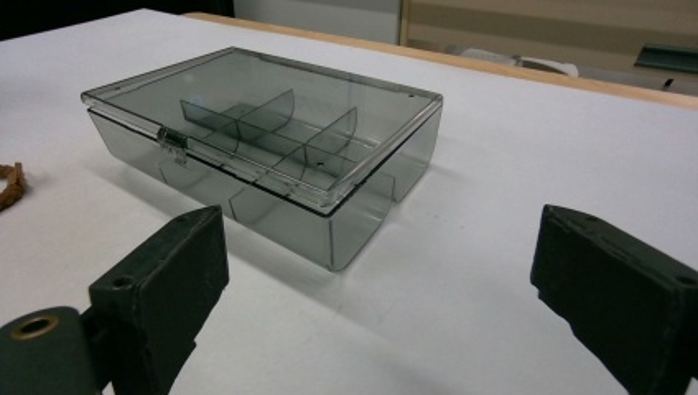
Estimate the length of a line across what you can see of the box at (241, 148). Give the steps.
Real size ~ 19.7 cm
Endpoints: (88, 113), (411, 188)
Size in the image = sqrt((411 - 88)**2 + (188 - 113)**2) = 332 px
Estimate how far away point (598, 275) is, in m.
0.073
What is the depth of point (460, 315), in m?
0.153
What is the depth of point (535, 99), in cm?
31.7
